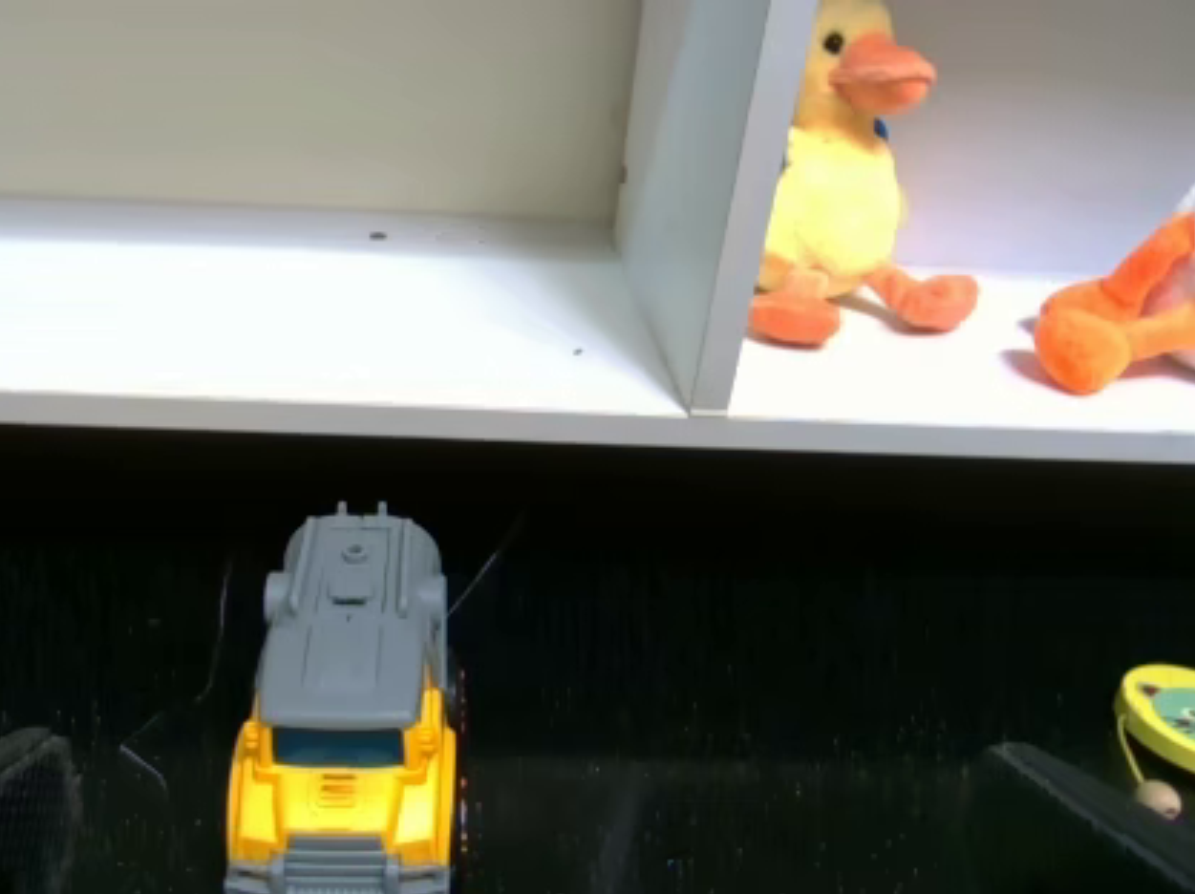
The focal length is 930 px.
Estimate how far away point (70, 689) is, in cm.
31.5
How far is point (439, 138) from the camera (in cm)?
43.6
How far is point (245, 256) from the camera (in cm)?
39.2
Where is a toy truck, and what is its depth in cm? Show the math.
Location: (348, 743)
Edges: (253, 708), (454, 715)
Size in the image = sqrt((454 - 253)**2 + (715 - 708)**2) = 201 px
Physical size ~ 5.3 cm
Depth = focal length * physical size / size in the image = 930 * 5.3 / 201 = 24.5 cm
